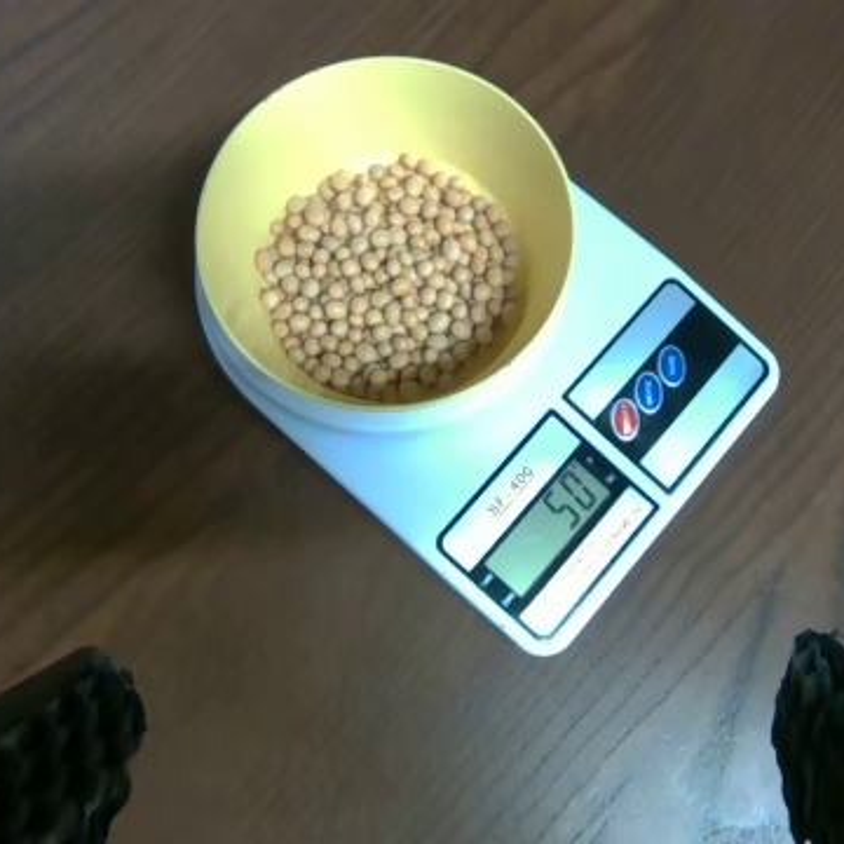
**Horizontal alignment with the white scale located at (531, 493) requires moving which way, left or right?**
right

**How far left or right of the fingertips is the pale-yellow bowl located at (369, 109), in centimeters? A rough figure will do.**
left 3

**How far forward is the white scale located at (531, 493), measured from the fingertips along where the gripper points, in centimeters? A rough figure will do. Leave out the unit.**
17

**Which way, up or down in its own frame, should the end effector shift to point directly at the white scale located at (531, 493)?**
down

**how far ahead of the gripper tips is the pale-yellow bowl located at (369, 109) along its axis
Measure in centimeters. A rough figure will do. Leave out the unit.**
22

